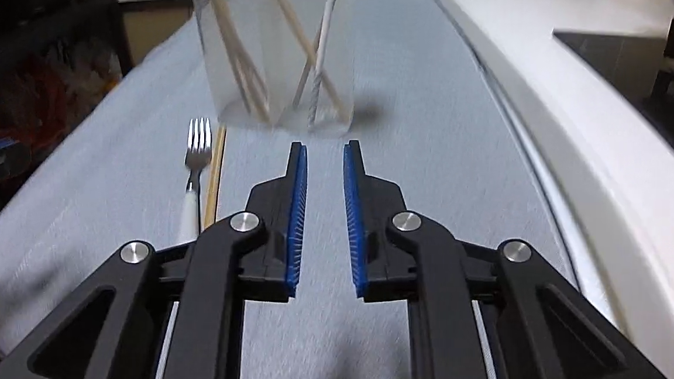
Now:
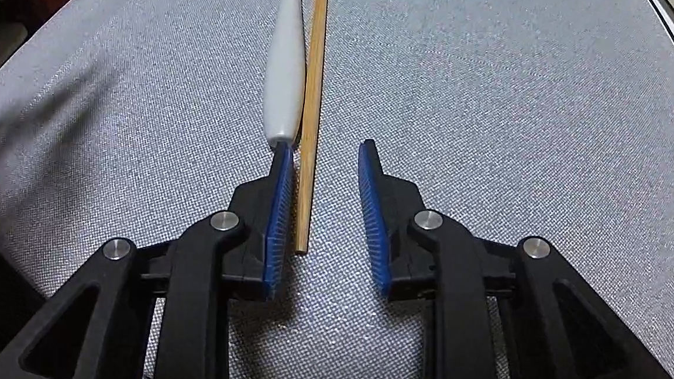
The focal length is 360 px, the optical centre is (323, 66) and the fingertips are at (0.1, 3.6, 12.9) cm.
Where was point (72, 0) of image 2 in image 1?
[31, 180]
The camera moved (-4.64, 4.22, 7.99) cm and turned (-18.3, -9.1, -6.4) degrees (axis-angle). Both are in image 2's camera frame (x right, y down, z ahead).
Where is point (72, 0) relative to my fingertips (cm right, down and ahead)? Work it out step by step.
Match in image 1: (31, 180)
Lens distortion: too large to triangulate
Estimated depth ≈ 23.3 cm
Right of the camera ≈ -20.2 cm
Down from the camera ≈ -5.2 cm
From the fingertips = (right, down, depth) - fingertips = (-20.2, -5.2, 23.3) - (0.1, 3.6, 12.9) = (-20.3, -8.8, 10.4) cm
Between the fingers? no
